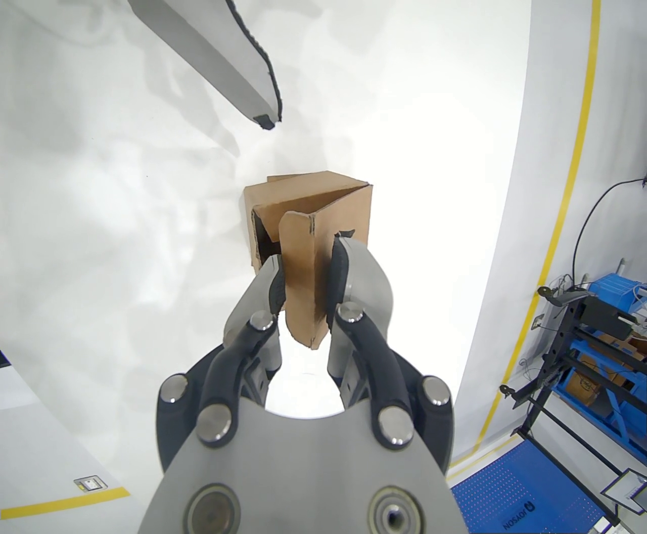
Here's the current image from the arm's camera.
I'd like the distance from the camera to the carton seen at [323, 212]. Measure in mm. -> From where the picture was taken, the carton seen at [323, 212] is about 111mm away.
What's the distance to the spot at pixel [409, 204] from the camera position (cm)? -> Looking through the camera, the spot at pixel [409, 204] is about 27.0cm away.
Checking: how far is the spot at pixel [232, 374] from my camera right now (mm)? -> Looking through the camera, the spot at pixel [232, 374] is about 69mm away.
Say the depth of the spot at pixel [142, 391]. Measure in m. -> From where the picture was taken, the spot at pixel [142, 391] is about 0.273m away.
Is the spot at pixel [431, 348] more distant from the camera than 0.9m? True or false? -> false
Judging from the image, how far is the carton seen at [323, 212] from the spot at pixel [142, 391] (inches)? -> The actual distance between the carton seen at [323, 212] and the spot at pixel [142, 391] is close to 12.2in.
